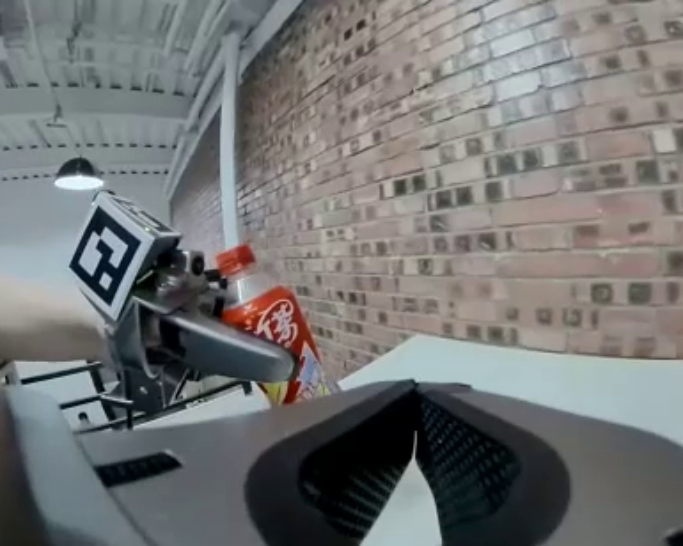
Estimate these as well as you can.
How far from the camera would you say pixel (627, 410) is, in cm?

Its depth is about 26.0 centimetres.

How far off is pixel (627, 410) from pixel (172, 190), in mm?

Straight line: 6069 millimetres.

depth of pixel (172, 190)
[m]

Its depth is about 4.780 metres.

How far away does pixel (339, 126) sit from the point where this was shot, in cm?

About 93.6 centimetres from the camera.

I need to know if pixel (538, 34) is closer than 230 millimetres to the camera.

No.

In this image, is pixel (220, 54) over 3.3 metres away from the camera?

No.

